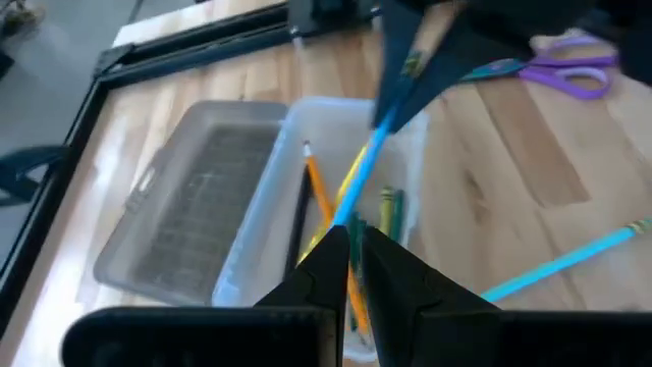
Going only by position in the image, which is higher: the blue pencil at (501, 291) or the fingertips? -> the fingertips
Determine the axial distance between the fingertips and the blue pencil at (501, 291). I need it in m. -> about 0.101 metres
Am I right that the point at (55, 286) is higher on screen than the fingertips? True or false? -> false
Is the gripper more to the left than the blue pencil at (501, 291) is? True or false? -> true
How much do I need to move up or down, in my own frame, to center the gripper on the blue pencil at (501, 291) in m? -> down 0.095 metres
